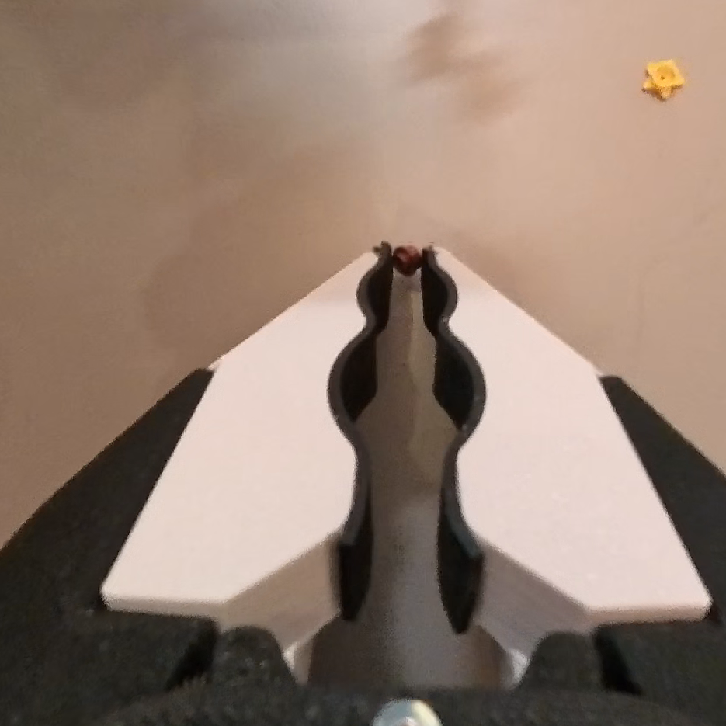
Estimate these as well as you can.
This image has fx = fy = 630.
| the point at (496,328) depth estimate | 10 cm. |
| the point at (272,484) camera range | 8 cm. |
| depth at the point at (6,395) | 18 cm. |
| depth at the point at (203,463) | 8 cm. |
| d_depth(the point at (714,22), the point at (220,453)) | 7 cm. |
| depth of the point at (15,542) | 8 cm. |
